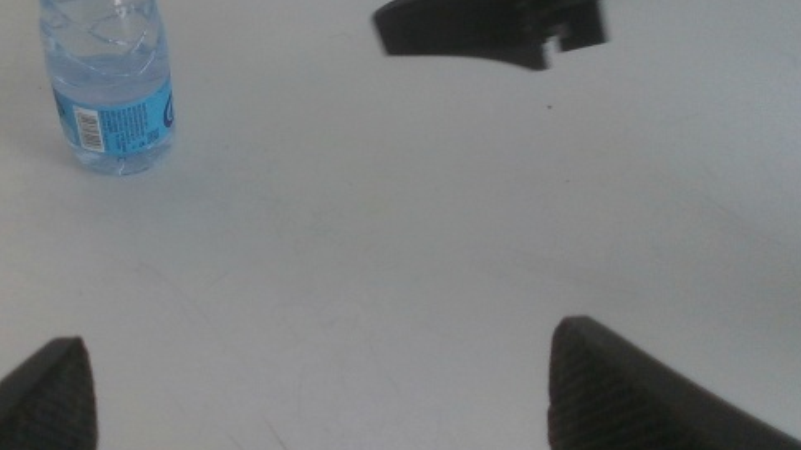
the bottle at (100,17) along-axis distance ahead of gripper: 28.2cm.
in-hand camera vertical offset from the gripper's centerline to the bottle at (100,17): Up by 1.7cm.
the bottle at (100,17) lateral position vs fingertips: Left by 10.6cm.
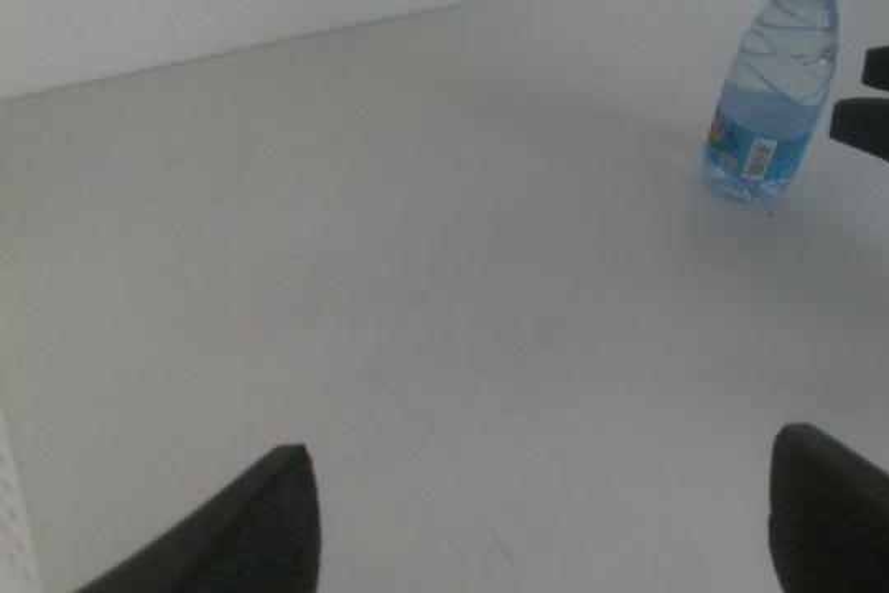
the bottle along-axis distance ahead of gripper: 36.3cm.
in-hand camera vertical offset from the gripper's centerline to the bottle: Up by 3.7cm.
the bottle lateral position vs fingertips: Right by 14.8cm.
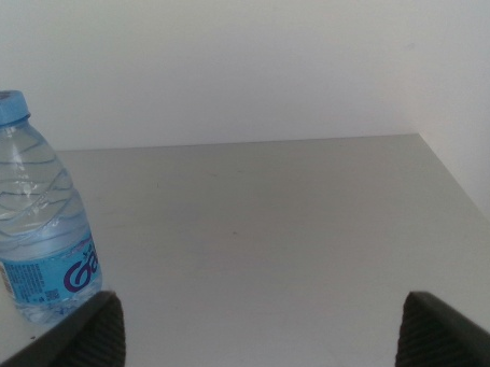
the bottle along-axis distance ahead of gripper: 18.5cm.
the bottle lateral position vs fingertips: Left by 13.6cm.
